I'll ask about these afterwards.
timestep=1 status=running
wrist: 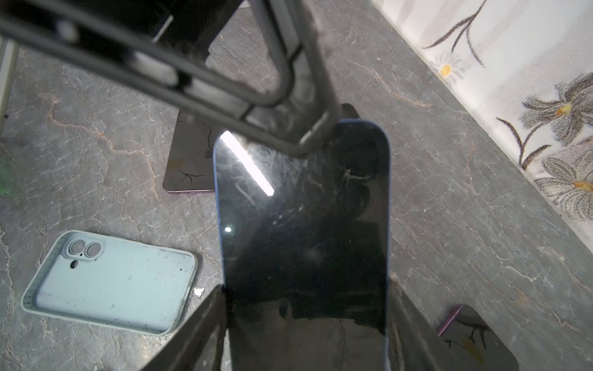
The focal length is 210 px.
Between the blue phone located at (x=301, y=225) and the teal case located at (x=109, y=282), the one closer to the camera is the blue phone.
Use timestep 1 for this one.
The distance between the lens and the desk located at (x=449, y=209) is 30 centimetres.
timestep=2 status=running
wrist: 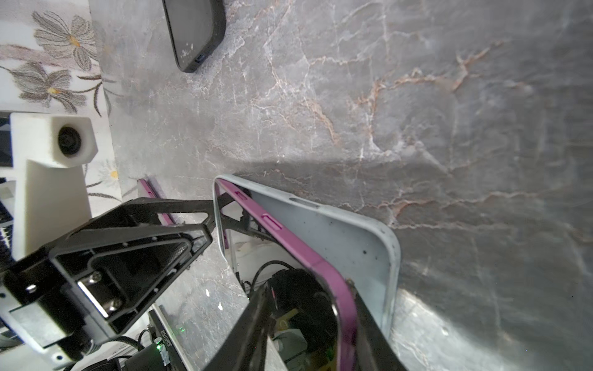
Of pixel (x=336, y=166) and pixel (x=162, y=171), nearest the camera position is pixel (x=336, y=166).
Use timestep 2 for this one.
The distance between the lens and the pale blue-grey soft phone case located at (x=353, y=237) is 11 centimetres.
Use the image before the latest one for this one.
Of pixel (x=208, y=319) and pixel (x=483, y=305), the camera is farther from pixel (x=483, y=305).
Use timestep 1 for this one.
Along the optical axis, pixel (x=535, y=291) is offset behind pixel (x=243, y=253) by 17 centimetres.
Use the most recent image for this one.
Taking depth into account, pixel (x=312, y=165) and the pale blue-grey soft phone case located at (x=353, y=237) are 4 centimetres apart.
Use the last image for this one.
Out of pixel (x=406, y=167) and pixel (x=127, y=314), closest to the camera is pixel (x=406, y=167).
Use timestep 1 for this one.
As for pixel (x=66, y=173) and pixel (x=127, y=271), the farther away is pixel (x=66, y=173).
